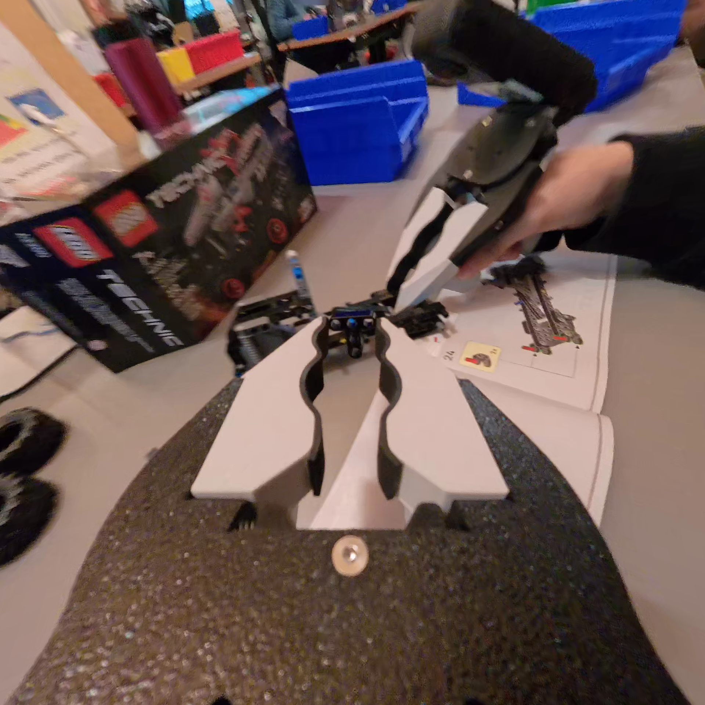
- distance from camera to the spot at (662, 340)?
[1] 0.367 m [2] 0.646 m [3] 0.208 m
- [3]
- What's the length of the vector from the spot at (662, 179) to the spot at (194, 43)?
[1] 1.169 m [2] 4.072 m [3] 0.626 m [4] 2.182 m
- [4]
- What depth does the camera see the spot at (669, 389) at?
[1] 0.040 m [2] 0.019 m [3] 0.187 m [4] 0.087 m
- [3]
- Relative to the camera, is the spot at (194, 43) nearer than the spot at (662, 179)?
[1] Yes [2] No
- [2]
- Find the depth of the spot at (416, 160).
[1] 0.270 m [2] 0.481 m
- [2]
